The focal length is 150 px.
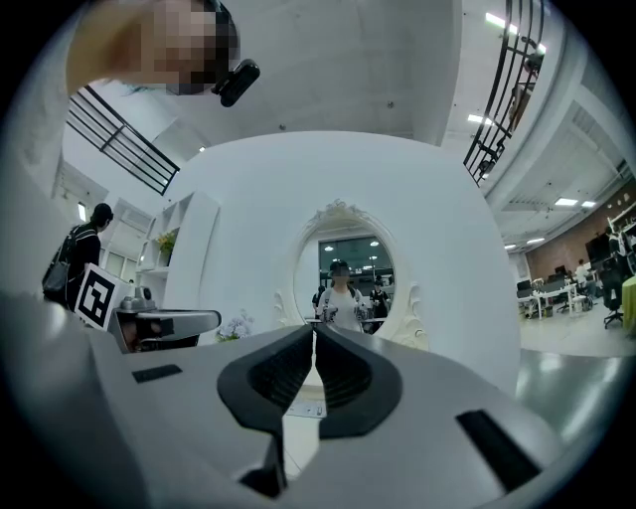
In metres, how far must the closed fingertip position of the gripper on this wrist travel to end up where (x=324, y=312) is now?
0.590

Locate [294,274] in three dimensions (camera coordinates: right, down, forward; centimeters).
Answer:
(-12.2, 10.6, 72.4)

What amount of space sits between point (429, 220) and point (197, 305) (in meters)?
1.488

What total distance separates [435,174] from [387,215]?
1.490 feet

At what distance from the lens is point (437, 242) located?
57.1cm

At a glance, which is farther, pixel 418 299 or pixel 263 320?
pixel 263 320

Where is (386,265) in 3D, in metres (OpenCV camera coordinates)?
(0.296, 0.057, 0.638)

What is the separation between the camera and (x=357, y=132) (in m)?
0.999

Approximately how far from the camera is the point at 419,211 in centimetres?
63.8

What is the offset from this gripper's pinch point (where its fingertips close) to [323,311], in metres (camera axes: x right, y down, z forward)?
(0.025, 0.212, 0.549)

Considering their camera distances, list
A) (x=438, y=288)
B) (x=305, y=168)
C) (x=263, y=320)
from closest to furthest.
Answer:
(x=438, y=288) < (x=263, y=320) < (x=305, y=168)

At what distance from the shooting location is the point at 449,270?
0.520m

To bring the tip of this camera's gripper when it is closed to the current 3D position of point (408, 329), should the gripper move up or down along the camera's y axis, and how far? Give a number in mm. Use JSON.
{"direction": "down", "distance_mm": 237}

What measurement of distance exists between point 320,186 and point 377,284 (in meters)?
0.624

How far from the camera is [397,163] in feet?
2.536

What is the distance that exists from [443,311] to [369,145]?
3.534 ft

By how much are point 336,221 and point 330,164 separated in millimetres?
444

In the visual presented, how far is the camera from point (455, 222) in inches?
22.83

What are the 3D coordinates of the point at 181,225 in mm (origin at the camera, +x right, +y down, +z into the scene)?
(-934, -189, 799)

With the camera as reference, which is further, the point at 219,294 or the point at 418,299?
the point at 219,294

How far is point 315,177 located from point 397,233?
23.36 inches

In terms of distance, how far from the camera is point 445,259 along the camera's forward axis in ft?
1.768

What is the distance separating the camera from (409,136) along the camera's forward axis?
128.95 inches

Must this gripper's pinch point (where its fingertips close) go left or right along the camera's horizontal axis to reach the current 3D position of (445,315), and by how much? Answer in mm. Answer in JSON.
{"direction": "right", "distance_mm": 506}

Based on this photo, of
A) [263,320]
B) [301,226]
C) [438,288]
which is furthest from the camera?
[301,226]

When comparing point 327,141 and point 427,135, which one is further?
point 427,135

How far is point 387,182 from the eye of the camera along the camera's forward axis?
0.737 m
